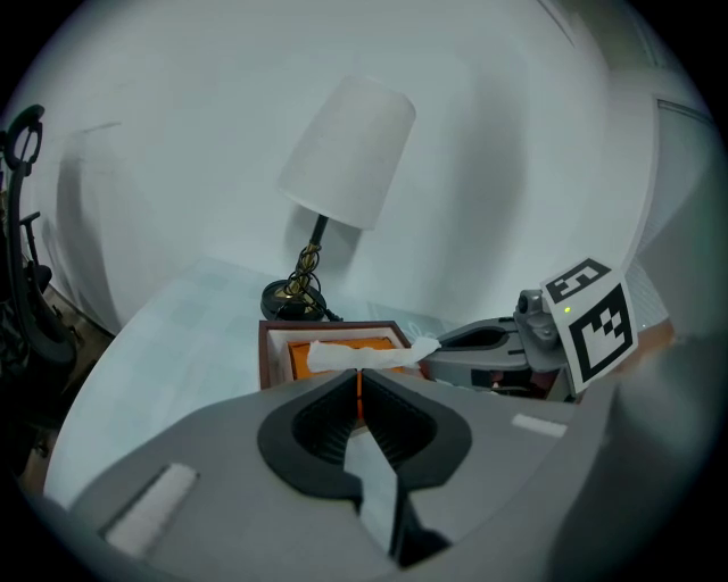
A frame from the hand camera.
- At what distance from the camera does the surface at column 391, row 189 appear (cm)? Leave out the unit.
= 33
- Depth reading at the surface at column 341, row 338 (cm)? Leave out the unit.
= 22
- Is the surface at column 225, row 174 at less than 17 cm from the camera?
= no
